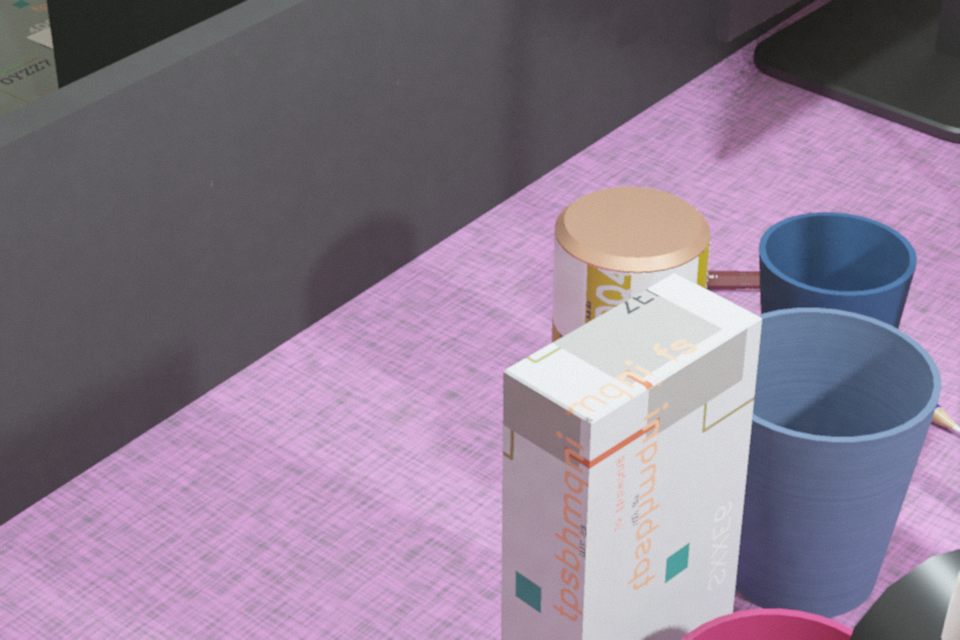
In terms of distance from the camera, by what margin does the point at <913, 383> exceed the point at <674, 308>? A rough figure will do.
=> 11 centimeters
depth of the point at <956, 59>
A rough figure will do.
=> 119 centimeters
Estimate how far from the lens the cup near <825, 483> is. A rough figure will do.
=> 74 centimeters
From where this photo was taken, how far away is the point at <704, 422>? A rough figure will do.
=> 66 centimeters
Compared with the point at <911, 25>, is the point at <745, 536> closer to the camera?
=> yep
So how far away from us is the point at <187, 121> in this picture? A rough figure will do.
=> 84 centimeters
